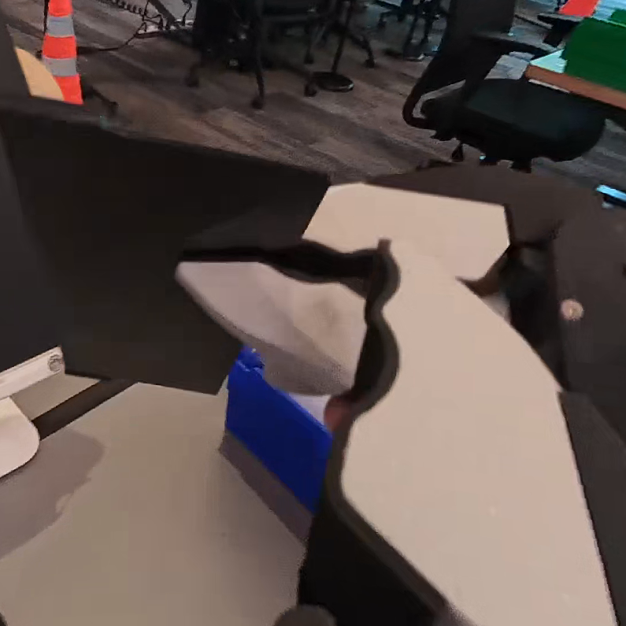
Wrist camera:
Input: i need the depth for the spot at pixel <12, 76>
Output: Approximately 39.5 cm.
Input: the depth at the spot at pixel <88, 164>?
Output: I'd say 13.8 cm.
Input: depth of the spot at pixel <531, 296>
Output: Depth: 20.3 cm.
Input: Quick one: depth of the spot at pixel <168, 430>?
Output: Maybe 57.2 cm.
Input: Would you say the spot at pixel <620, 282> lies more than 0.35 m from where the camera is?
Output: nope
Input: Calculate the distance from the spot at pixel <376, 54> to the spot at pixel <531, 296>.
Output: Approximately 430.5 cm.
